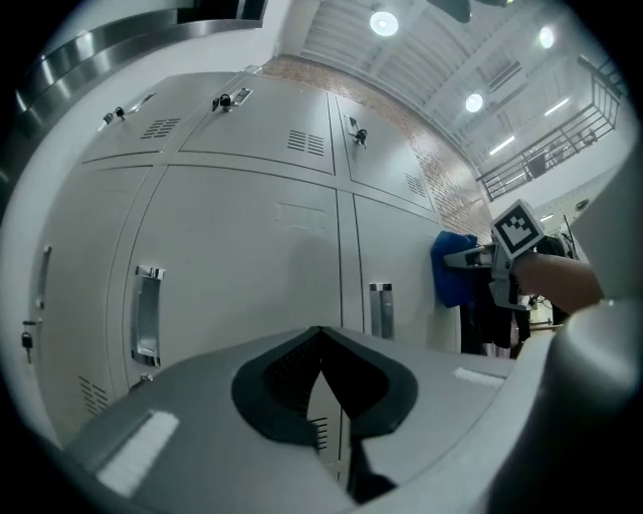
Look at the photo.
[request] Report the depth difference of pixel (317, 161) with respect to pixel (330, 259).
[reply] 4 cm
[request] Between pixel (372, 274) and pixel (373, 171), how far is it?
[reply] 22 cm
[request] Pixel (373, 171) nearer to the lens than pixel (372, 274)?
[reply] No
[request] Report the point-to-point distance between pixel (453, 287) and pixel (317, 161).
[reply] 35 cm
[request] What's the depth to pixel (453, 287)?
[reply] 24 cm
